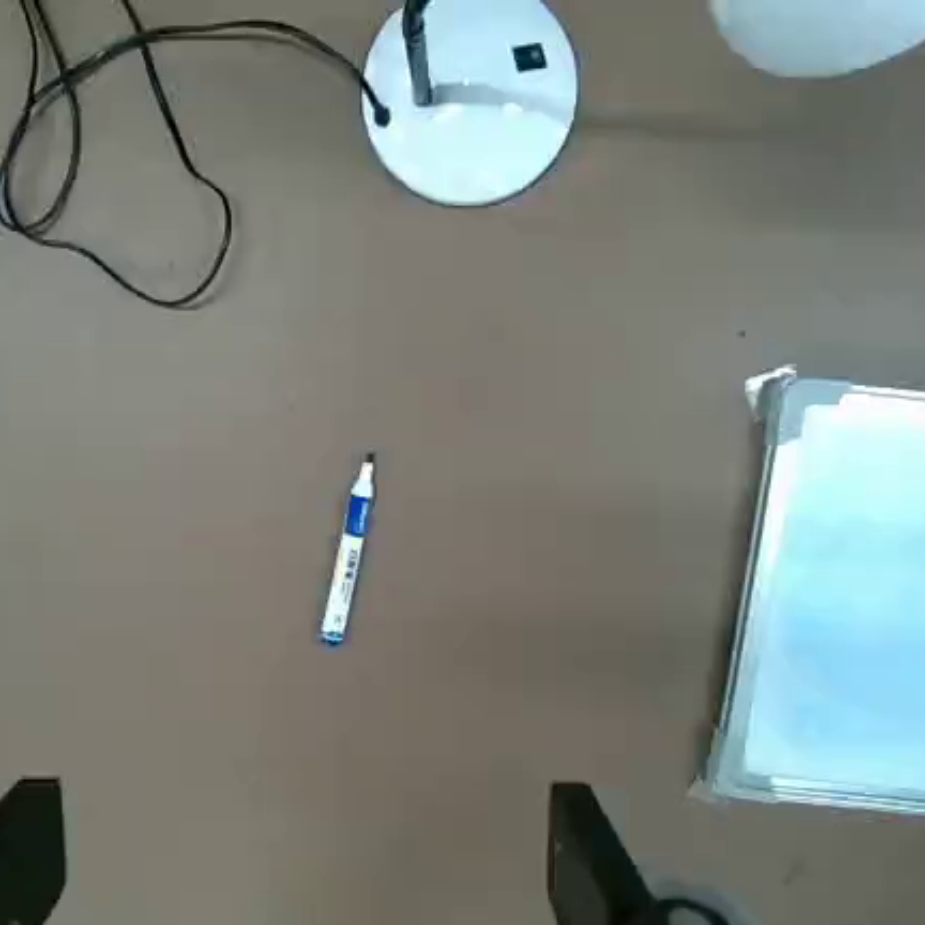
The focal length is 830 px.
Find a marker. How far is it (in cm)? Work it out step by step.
Position in the image: (362, 491)
Edges: (330, 645), (370, 454)
Span in the image = √((370 - 330)² + (645 - 454)²) = 195 px
Actual span ≈ 13.6 cm
Depth = focal length × actual span / span in the image = 830 × 13.6 / 195 = 57.9 cm
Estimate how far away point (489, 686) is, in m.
0.595
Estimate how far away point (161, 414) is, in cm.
58.1
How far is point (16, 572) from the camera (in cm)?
59.8
